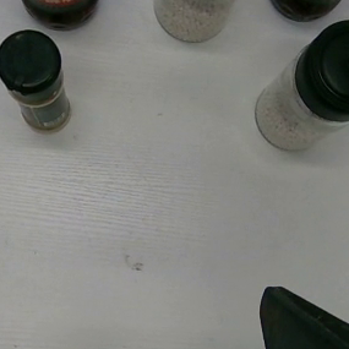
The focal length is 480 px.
**Question:** What does the small black-capped jar at (33, 82) measure across, in mm? Format: JSON
**Answer:** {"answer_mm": 36}

**Question:** How far does the camera sit from the small black-capped jar at (33, 82), in mm? Format: JSON
**Answer:** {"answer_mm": 292}

